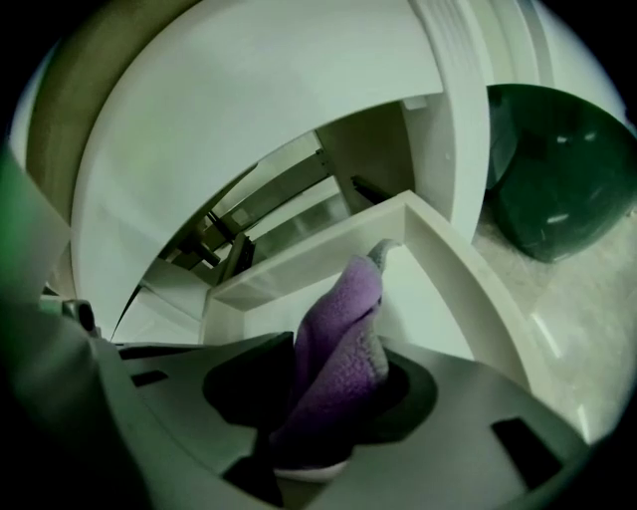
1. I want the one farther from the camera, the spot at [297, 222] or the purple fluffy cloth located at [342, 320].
the spot at [297, 222]
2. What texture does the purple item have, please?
Soft and fuzzy
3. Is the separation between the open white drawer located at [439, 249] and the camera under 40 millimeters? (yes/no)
no
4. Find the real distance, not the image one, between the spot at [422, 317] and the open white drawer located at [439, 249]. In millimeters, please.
about 61 millimeters
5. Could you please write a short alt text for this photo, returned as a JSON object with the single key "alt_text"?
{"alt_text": "Wrist-camera view of a gripper with a purple cloth at an open white drawer, with a glossy dark green object to the right."}
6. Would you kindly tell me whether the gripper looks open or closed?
The gripper looks closed around the item between its fingers.
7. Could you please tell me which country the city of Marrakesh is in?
Marrakesh is in Morocco.
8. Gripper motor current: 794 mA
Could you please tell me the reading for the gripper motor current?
794 mA
